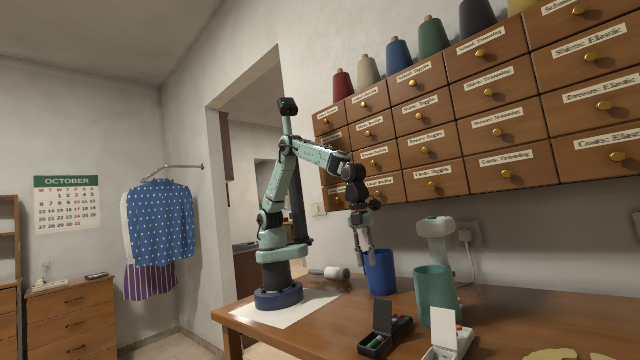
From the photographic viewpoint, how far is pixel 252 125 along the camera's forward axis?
4.640 m

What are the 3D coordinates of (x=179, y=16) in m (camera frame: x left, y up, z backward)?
(1.112, 1.294, -2.072)

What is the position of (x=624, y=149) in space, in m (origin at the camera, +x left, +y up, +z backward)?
(-0.604, 0.060, -0.519)

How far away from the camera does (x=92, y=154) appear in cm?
252.9

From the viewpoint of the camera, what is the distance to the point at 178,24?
2153 millimetres

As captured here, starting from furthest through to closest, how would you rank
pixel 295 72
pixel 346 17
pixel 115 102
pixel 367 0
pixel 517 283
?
pixel 115 102, pixel 295 72, pixel 346 17, pixel 367 0, pixel 517 283

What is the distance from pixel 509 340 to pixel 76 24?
3090 millimetres

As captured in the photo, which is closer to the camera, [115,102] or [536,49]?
[536,49]

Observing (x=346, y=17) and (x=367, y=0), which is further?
(x=346, y=17)

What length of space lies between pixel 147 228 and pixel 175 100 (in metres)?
1.416

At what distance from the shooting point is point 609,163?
0.533 meters

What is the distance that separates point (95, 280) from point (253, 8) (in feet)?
7.802

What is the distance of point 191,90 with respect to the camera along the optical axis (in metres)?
2.457

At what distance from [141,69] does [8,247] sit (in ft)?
6.176

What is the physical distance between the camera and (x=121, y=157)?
2690 millimetres

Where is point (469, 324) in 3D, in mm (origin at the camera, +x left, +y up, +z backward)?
(-335, -324, -587)

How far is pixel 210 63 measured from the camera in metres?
2.172

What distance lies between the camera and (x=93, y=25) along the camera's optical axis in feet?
6.707

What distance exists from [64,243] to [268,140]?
3.129 meters

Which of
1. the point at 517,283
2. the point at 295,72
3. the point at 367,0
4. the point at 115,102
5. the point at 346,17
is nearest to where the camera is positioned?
the point at 517,283

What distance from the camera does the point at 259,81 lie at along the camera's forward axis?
324.8cm

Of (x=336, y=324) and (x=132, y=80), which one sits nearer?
(x=336, y=324)

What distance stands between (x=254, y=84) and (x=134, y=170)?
5.479ft
